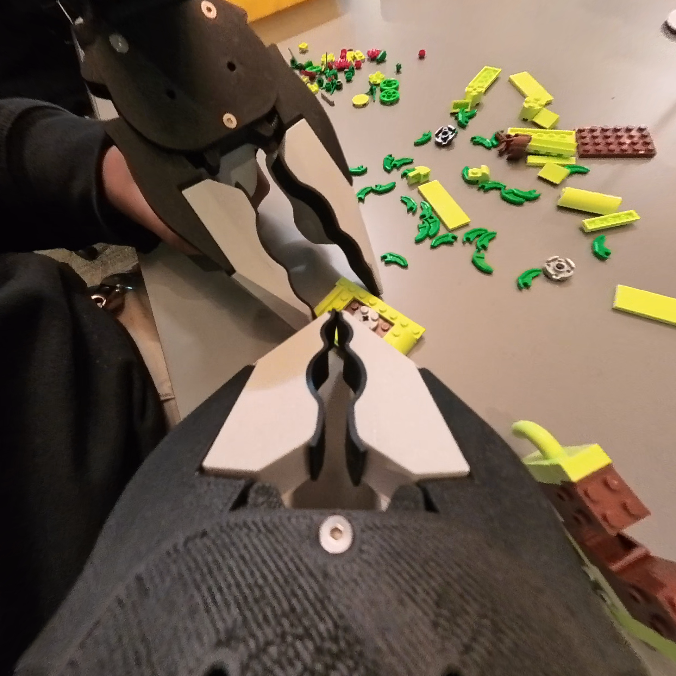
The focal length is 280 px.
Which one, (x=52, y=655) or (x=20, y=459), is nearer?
(x=52, y=655)

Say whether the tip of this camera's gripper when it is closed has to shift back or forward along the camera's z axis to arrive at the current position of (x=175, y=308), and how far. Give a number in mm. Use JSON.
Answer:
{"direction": "forward", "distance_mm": 49}

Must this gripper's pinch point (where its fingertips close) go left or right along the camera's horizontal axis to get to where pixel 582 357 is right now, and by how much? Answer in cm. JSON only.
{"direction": "right", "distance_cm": 13.4}

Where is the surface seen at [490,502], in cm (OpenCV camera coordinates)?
(3.2, 3.4, 5.8)

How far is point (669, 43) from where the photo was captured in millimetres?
258

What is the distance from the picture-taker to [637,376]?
14.8cm

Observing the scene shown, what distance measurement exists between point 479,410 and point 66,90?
0.969 meters

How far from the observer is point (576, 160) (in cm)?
21.5

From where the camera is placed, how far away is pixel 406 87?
11.03 inches

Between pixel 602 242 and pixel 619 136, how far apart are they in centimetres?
10.7

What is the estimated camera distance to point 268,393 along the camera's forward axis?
0.084 meters

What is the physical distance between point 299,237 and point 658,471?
0.240 m

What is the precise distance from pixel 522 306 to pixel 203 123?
192 millimetres

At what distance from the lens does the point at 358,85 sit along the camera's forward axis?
0.291 m

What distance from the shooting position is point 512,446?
142 mm

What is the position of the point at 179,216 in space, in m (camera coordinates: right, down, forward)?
(-0.071, -0.054, 0.126)

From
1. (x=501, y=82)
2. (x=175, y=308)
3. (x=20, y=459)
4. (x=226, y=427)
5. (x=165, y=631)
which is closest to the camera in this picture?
(x=165, y=631)

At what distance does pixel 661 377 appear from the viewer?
0.146 meters

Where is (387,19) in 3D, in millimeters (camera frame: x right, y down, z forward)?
(60, -385, 343)

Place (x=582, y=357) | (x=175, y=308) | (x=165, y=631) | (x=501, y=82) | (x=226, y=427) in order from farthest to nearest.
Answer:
(x=501, y=82), (x=175, y=308), (x=582, y=357), (x=226, y=427), (x=165, y=631)

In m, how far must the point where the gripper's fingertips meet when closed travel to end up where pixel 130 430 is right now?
0.136

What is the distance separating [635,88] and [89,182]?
430 mm

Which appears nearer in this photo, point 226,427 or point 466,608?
point 466,608

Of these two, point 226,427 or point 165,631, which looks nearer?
point 165,631

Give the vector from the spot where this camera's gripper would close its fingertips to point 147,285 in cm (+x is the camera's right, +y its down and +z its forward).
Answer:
(-14.3, -2.5, 6.1)

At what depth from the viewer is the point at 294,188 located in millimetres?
153

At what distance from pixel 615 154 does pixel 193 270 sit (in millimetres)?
325
